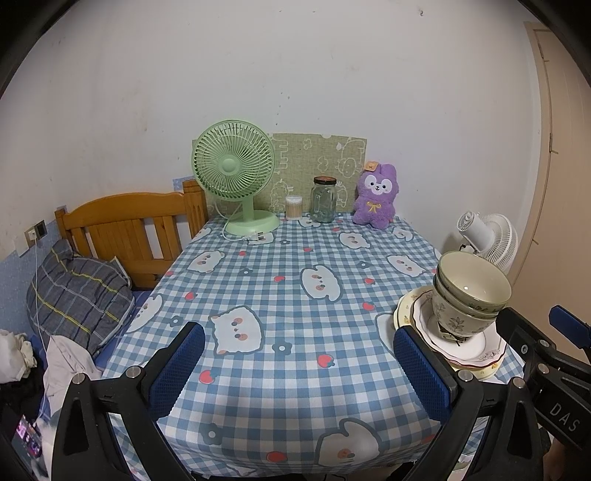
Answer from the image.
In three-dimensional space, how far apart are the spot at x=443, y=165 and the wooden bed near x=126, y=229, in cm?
131.4cm.
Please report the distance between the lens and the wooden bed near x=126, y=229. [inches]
29.7in.
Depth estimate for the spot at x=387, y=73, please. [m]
0.534m.
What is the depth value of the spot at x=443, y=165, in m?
0.700m.
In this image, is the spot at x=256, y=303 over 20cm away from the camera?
Yes.
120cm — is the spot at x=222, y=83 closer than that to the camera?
Yes.
